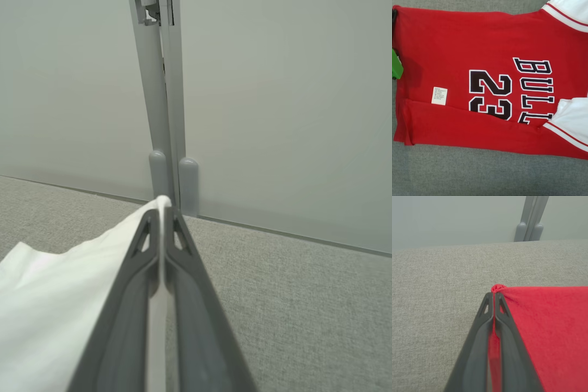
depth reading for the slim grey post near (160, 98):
45.2 cm.
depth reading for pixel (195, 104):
44.4 cm.
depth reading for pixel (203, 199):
58.9 cm.
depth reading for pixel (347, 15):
33.0 cm.
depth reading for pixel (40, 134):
57.8 cm.
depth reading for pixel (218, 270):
22.9 cm.
